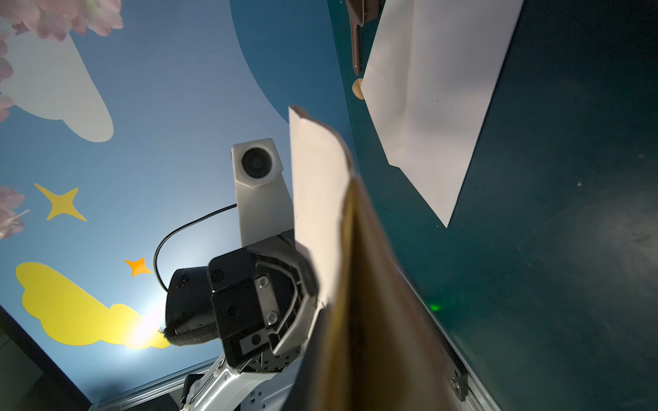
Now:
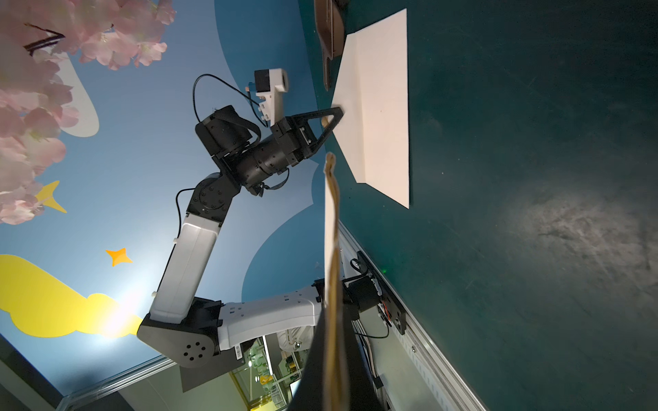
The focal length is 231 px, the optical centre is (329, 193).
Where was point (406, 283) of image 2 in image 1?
[472, 337]
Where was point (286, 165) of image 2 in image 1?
moved
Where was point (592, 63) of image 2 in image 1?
out of view
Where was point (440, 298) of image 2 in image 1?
[547, 389]
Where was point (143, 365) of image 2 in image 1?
[164, 379]
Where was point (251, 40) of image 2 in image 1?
[267, 25]
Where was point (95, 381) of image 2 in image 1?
[120, 391]
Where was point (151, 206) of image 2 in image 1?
[167, 215]
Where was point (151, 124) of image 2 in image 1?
[164, 126]
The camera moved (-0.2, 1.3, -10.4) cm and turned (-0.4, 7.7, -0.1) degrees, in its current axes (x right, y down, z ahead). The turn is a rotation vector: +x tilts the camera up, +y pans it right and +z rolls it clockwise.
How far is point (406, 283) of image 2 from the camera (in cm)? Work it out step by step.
Same point in image 1: (472, 337)
Lens distortion: small, but non-square pixels can throw off triangulation
Depth by eye ≈ 40.0 cm
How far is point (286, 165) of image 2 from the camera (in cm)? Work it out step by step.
Same point in image 1: it moved, so can't triangulate
Depth by eye ≈ 37.1 cm
